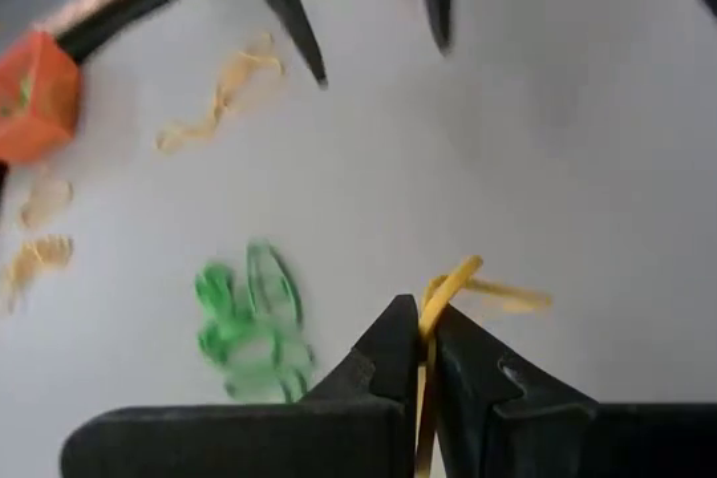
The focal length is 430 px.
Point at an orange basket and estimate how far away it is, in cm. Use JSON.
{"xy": [35, 105], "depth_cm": 47.4}
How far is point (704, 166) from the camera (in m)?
0.229
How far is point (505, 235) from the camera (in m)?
0.259
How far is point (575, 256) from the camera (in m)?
0.238
